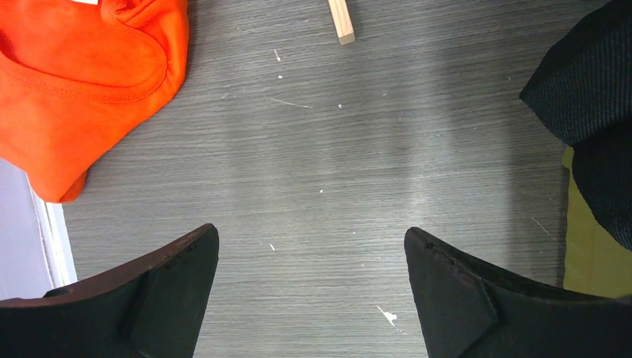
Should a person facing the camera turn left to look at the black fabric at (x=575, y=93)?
Yes.
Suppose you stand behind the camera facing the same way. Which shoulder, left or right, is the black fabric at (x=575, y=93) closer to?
Right.
